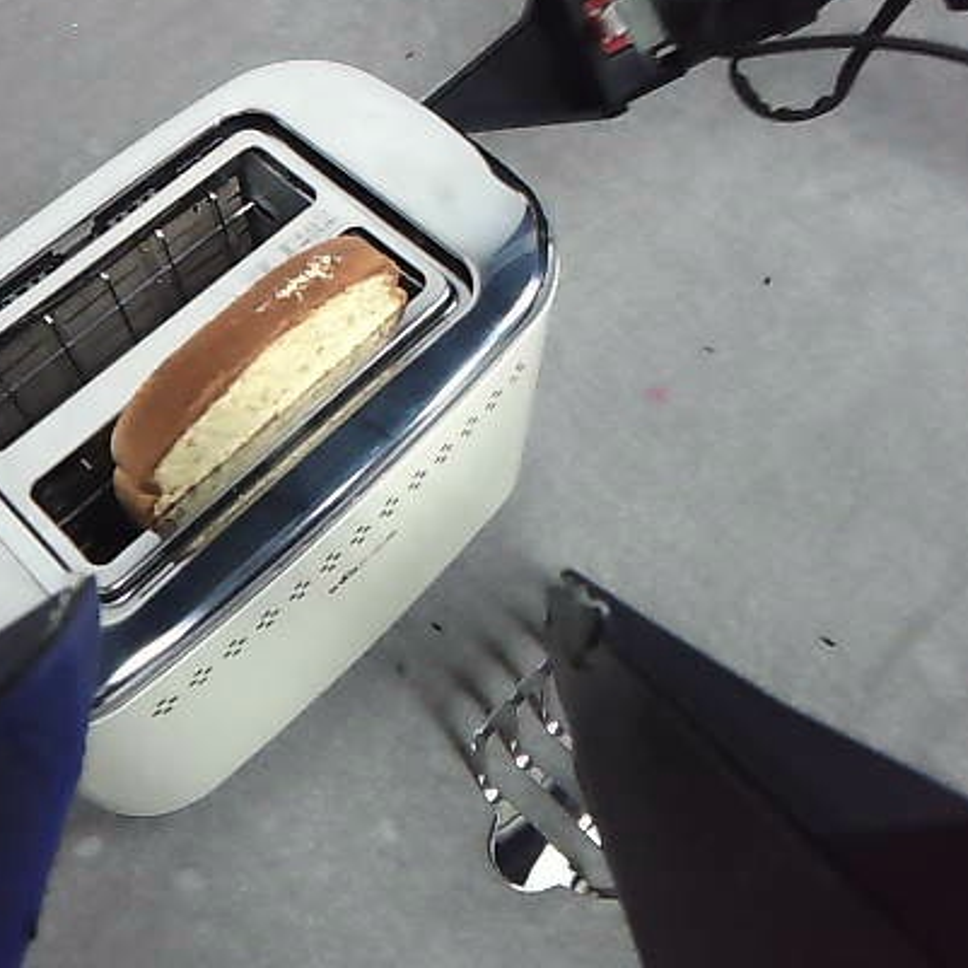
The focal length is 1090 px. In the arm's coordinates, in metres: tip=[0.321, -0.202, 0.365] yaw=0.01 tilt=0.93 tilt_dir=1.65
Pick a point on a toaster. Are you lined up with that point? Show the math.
Toaster: at (293, 544)
Spot straight below the gripper: (426, 946)
Error right in the picture ≈ -0.028 m
Error up in the picture ≈ 0.088 m
Picture right, in the arm's axes = (cos(yaw), sin(yaw)) = (cos(0.01), sin(0.01)) = (1.000, 0.010)
Picture up, in the arm's axes = (-sin(yaw), cos(yaw)) = (-0.010, 1.000)
Move = error right × picture right + error up × picture up = -0.028 × (1.000, 0.010) + 0.088 × (-0.010, 1.000) = (-0.029, 0.088) m
Target = tip + move = (0.321, -0.202) + (-0.029, 0.088) = (0.292, -0.114) m
Length of the move = √((-0.029)² + 0.088²) = 0.093 m
Lined up (within 0.02 m)? 0.093 ≥ 0.02, so no
